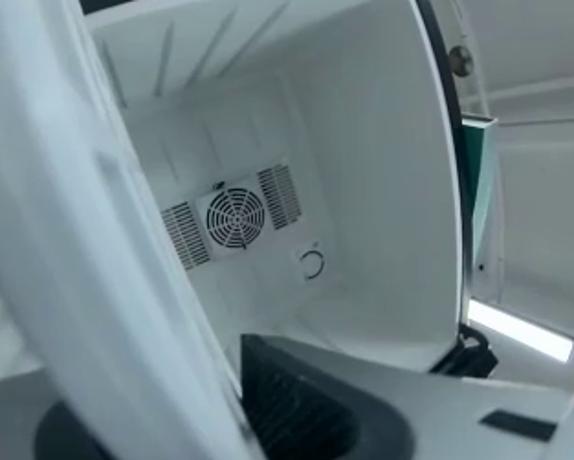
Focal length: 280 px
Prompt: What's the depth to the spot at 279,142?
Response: 35.8 cm

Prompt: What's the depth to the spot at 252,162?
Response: 34.9 cm

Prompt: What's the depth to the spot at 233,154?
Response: 33.4 cm

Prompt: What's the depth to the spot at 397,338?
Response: 32.9 cm

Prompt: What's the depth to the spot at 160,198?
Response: 30.5 cm

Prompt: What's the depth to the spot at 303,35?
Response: 22.5 cm

